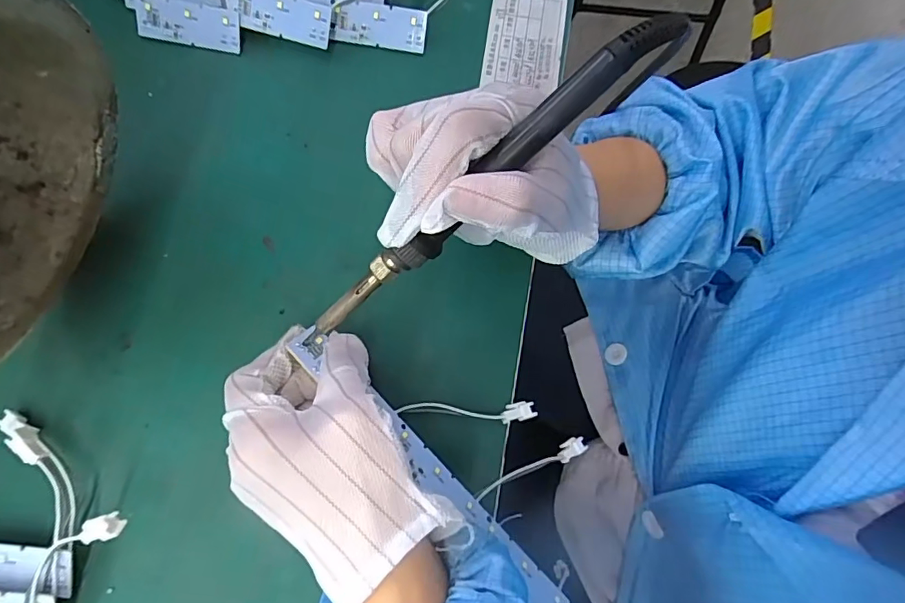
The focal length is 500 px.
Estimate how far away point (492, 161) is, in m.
0.201
